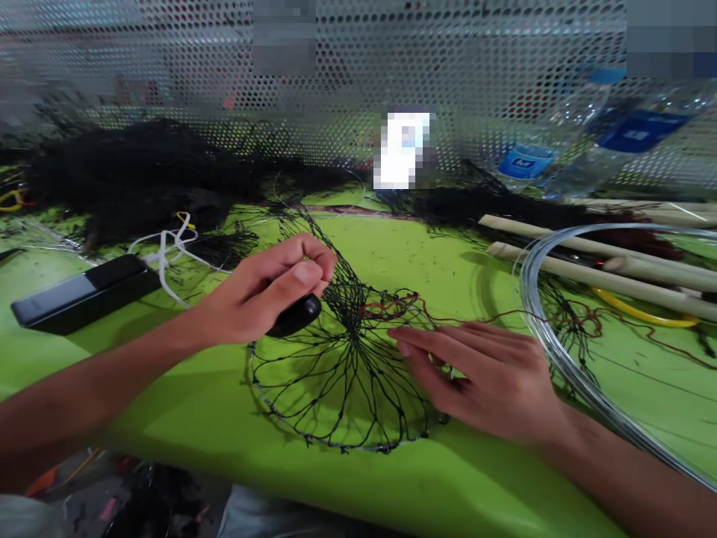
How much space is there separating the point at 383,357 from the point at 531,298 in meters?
0.199

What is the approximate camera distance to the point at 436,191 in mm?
482

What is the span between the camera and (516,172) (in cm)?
46.0

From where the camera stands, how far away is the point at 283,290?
0.417 ft

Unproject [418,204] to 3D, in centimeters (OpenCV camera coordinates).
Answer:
(10.6, -15.7, 46.9)

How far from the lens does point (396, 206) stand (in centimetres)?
46.6

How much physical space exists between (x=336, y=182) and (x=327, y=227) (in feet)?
0.574

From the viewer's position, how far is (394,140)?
444 mm

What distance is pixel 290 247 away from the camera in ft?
0.484

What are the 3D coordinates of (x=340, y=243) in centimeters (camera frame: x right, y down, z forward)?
(-3.0, -5.3, 38.1)

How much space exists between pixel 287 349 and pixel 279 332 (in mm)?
117

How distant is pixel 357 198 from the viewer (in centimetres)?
47.8

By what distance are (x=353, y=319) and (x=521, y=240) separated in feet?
1.106

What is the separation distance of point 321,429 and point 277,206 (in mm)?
426

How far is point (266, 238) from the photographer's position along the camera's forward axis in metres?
0.378

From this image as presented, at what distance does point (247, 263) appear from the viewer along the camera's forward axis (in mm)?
140

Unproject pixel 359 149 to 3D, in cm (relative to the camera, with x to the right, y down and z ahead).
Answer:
(0.0, -44.4, 67.8)
